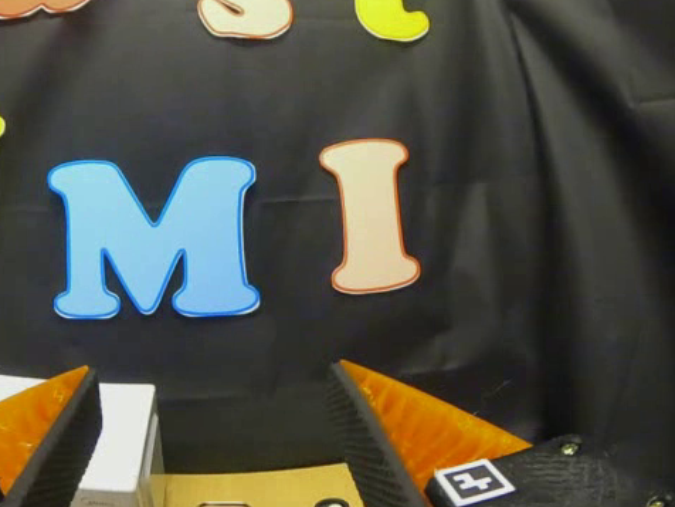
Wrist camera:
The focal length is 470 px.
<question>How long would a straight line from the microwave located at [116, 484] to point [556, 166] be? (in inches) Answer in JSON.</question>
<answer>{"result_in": 34.9}</answer>
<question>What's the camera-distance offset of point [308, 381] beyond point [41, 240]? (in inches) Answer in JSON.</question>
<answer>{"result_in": 7.3}</answer>
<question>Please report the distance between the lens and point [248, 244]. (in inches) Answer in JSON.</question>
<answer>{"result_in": 30.7}</answer>
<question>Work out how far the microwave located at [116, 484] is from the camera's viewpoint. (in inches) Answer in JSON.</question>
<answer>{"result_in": 14.7}</answer>
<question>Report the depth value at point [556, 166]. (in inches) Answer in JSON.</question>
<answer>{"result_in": 31.4}</answer>
